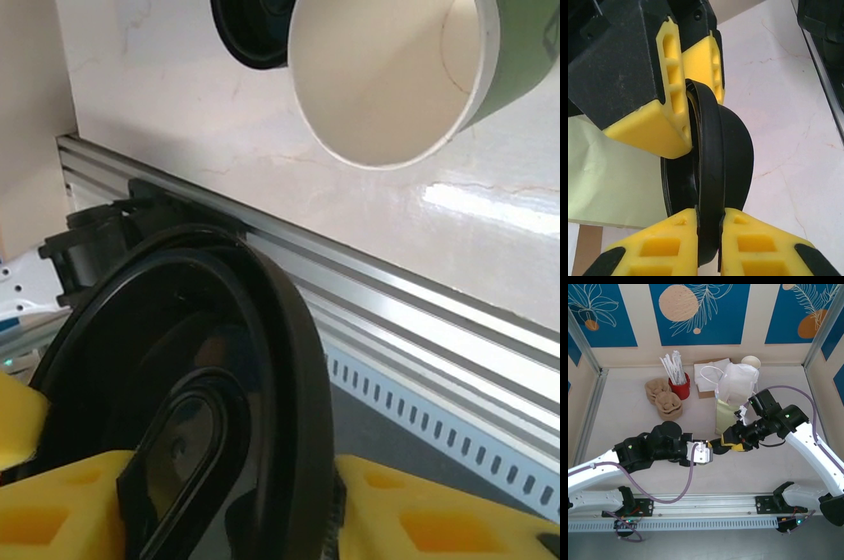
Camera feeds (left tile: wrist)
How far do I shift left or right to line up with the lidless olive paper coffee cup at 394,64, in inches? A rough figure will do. 3 in to the right
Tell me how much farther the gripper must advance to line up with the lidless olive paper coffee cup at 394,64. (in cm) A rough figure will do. 21 cm
